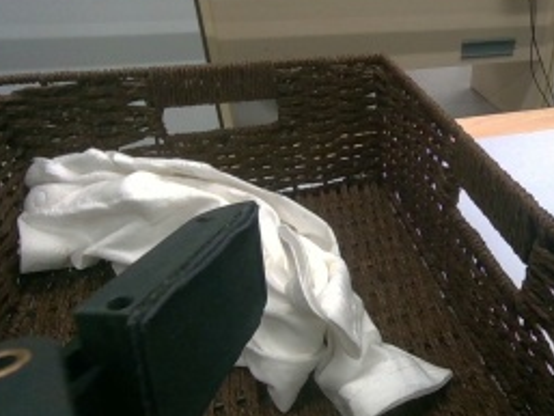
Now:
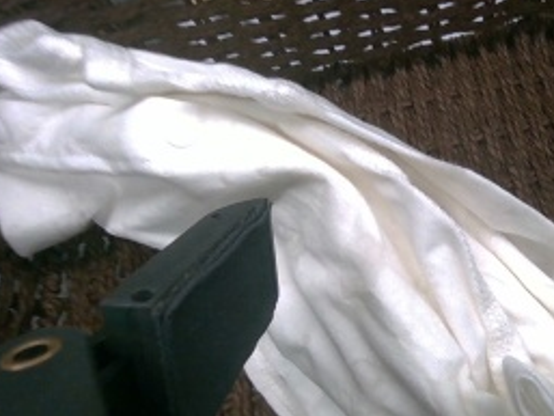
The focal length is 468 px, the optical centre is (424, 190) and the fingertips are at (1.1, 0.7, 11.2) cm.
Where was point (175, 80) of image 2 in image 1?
[154, 163]
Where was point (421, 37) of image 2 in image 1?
[286, 185]
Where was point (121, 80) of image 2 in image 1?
[129, 161]
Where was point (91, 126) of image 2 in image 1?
[102, 187]
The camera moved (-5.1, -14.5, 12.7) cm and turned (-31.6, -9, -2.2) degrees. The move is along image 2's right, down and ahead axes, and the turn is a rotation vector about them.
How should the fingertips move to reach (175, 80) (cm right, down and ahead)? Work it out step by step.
Same point in image 1: (154, 163)
Lens distortion: small
Corrected for the turn = (154, 163) rotated by (31.6, 9, 2.2) degrees = (208, -133)
Parallax in y = -133 - 80 = -213 px
Pixels from centre = -133 - 190 = -323 px
Depth = (focal length * move down - pixels from centre * move ahead) / parallax = (468 * (-14.5) - (-323) * 12.7) / (-213) = (-6786 - (-4102.1)) / (-213) = -2683.9 / (-213) = 12.6 cm
Right of the camera = (x - centre x) * depth / focal length = (175 - 424) * 12.6 / 468 = -6.7 cm
Down from the camera = (y - centre y) * depth / focal length = (80 - 190) * 12.6 / 468 = -3.0 cm
From the fingertips = (right, down, depth) - fingertips = (-6.7, -3.0, 12.6) - (1.1, 0.7, 11.2) = (-7.8, -3.7, 1.4) cm
Would closing now pinch that exact spot? no
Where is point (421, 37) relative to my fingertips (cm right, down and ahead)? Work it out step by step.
Same point in image 1: (286, 185)
Lens distortion: small
Corrected for the turn = (286, 185) rotated by (31.6, 9, 2.2) degrees = (353, -105)
Parallax in y = -105 - 37 = -142 px
Pixels from centre = -105 - 190 = -295 px
Depth = (focal length * move down - pixels from centre * move ahead) / parallax = (468 * (-14.5) - (-295) * 12.7) / (-142) = (-6786 - (-3746.5)) / (-142) = -3039.5 / (-142) = 21.4 cm
Right of the camera = (x - centre x) * depth / focal length = (421 - 424) * 21.4 / 468 = -0.1 cm
Down from the camera = (y - centre y) * depth / focal length = (37 - 190) * 21.4 / 468 = -7.0 cm
From the fingertips = (right, down, depth) - fingertips = (-0.1, -7.0, 21.4) - (1.1, 0.7, 11.2) = (-1.2, -7.7, 10.2) cm
Would closing now pinch that exact spot? no
